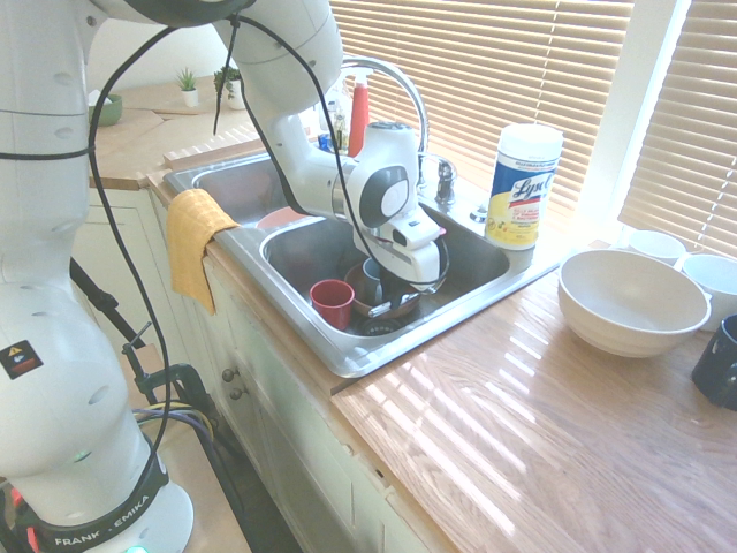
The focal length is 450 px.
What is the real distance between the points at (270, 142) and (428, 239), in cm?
27.8
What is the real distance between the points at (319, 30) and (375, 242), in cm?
42.5
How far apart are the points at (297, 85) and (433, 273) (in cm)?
38.3
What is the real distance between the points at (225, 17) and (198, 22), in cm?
1.9
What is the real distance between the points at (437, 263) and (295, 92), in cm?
36.9
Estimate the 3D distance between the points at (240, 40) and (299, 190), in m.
0.262
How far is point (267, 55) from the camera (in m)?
0.414
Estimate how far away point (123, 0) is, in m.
0.295
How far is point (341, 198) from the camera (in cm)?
62.1
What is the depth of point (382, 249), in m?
0.792
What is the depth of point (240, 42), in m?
0.409
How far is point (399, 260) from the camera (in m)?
0.763
